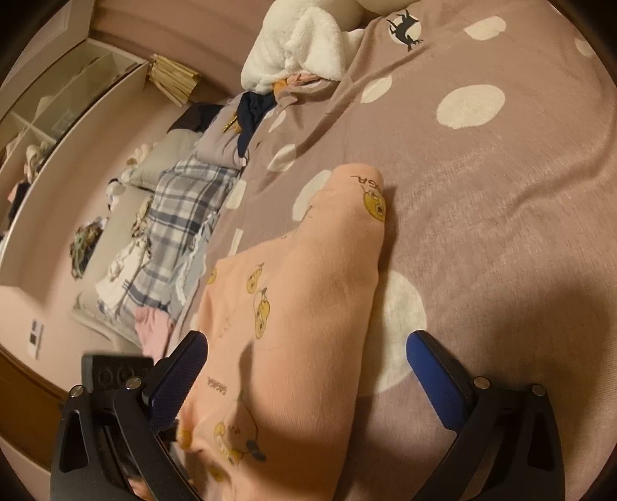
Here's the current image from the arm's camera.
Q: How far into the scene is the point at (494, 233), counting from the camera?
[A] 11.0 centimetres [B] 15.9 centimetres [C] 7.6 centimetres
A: C
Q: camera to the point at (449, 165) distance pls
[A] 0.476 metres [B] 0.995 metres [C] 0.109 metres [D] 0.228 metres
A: C
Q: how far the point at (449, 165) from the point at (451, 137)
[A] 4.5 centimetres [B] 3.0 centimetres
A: B
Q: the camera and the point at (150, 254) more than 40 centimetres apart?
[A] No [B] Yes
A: B
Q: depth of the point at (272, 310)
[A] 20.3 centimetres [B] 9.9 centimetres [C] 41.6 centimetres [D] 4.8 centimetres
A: B
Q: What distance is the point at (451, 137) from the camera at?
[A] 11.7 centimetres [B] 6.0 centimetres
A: A
